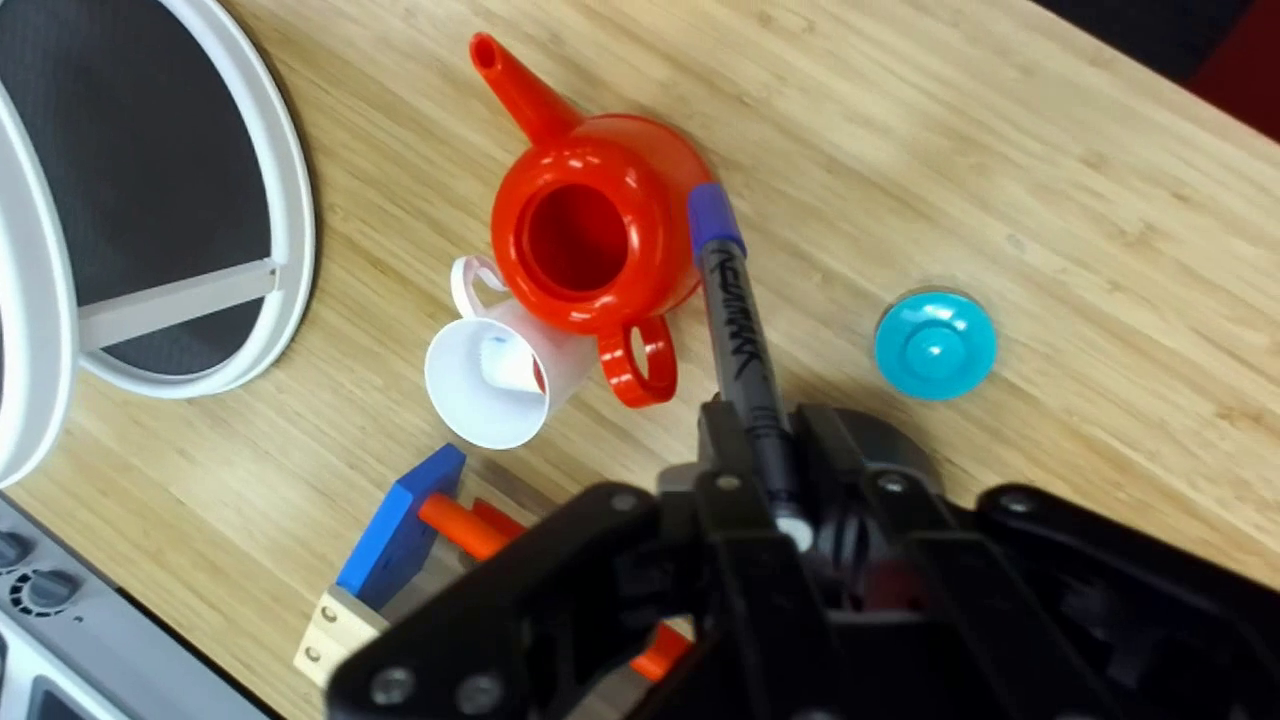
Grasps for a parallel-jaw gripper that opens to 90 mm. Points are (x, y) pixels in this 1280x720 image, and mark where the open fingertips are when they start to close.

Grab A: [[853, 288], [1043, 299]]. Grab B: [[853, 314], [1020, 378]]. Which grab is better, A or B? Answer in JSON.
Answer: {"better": "B", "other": "slips"}

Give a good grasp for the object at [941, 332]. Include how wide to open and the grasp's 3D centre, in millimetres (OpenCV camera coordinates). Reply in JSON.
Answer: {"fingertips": [[854, 345], [1018, 337]], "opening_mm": 78, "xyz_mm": [151, -11, 378]}

